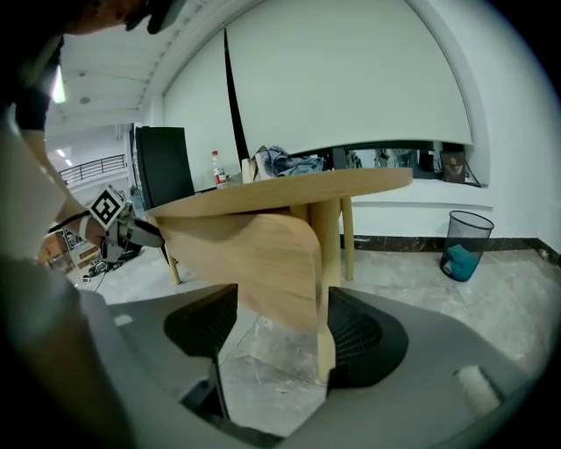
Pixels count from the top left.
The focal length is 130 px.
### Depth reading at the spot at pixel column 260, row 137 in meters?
1.010m

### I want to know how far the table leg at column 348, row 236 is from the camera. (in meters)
0.454m

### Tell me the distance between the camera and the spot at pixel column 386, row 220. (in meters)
0.595m

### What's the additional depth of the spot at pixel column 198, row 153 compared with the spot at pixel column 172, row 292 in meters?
0.785m

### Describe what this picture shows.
A fisheye view from a gripper shows its two dark fingers around the edge of a folding wooden table, with a bottle and a bundle of cloth behind it, a bin on the tiled floor, and large pale blinds on the wall.

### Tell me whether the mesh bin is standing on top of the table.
No, it's on the floor.

